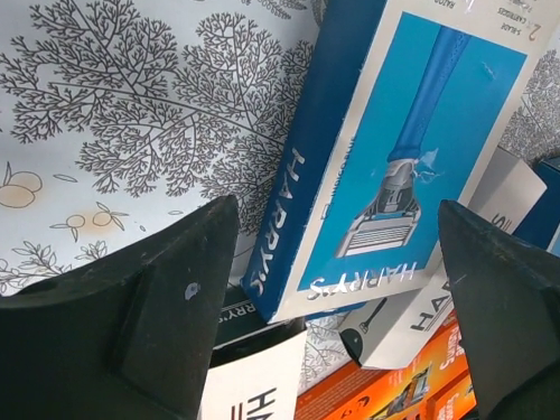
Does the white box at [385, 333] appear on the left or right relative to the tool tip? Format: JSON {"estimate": "right"}
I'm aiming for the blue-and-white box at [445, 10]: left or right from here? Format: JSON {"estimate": "right"}
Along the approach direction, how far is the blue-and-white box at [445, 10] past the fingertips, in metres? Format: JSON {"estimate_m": 0.071}
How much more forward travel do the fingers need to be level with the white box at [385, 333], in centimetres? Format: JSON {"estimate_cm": 0.9}
